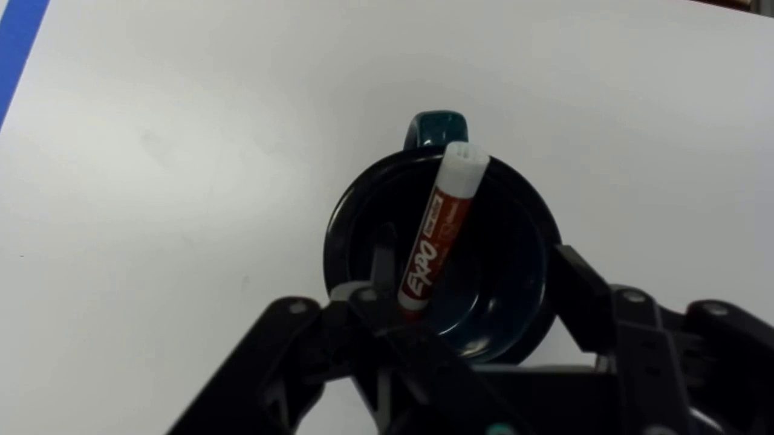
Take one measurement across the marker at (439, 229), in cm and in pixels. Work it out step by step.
True span ≈ 1.7 cm
Endpoints: (420, 223), (456, 235)
Span in the image = √((456 - 420)² + (235 - 223)²) = 38 px
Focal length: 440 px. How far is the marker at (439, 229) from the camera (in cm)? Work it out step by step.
Depth = focal length · true span / span in the image = 440 · 1.7 / 38 = 19.7 cm
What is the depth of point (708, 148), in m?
0.32
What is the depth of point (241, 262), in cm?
26.8
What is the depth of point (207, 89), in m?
0.29
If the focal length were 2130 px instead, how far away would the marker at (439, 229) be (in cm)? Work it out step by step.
Depth = focal length · true span / span in the image = 2130 · 1.7 / 38 = 95.3 cm
